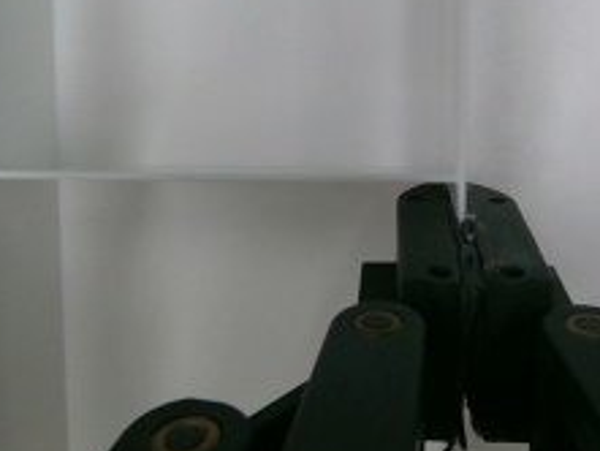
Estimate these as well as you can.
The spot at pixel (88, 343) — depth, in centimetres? 20.4
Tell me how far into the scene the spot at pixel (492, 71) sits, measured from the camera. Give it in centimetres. 16.6
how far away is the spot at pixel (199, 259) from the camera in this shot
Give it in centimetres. 19.3
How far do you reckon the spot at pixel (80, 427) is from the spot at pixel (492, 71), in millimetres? 173
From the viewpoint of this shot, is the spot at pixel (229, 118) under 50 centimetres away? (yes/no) yes
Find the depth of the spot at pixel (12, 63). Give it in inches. 7.1
